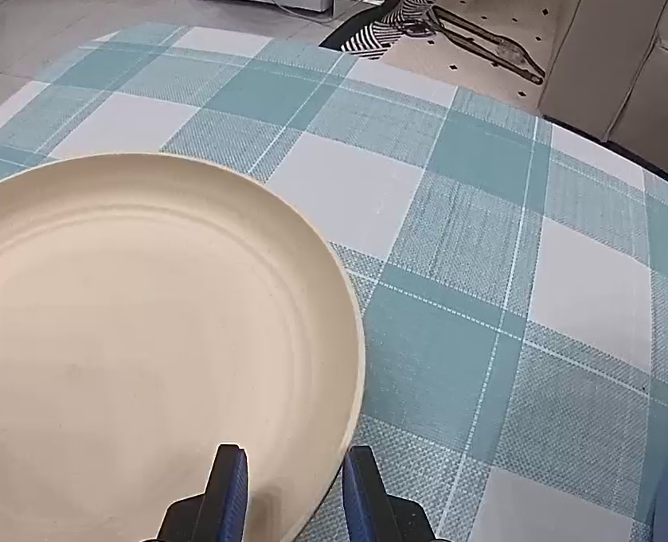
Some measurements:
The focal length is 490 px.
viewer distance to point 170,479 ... 14 cm
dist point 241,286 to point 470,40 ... 144 cm
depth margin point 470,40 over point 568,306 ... 111 cm
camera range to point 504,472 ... 18 cm
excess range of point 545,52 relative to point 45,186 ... 118 cm
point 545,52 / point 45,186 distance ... 159 cm
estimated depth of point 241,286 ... 19 cm
